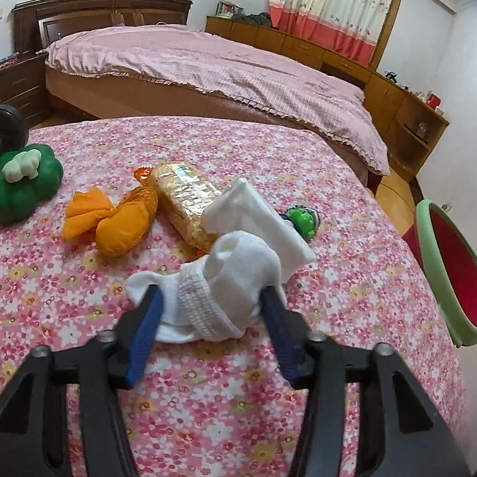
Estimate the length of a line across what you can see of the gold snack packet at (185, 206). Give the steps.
True size ~ 4.2 cm
Endpoints: (168, 219), (214, 186)
Apparent size = sqrt((214 - 168)**2 + (219 - 186)**2) = 57 px
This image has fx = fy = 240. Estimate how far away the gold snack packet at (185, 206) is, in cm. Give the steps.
Depth = focal length * true size / apparent size = 240 * 4.2 / 57 = 17.7 cm
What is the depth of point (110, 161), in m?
0.206
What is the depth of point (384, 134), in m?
1.949
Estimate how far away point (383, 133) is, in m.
2.025
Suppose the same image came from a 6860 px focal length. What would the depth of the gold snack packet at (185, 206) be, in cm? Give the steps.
Depth = focal length * true size / apparent size = 6860 * 4.2 / 57 = 505.5 cm
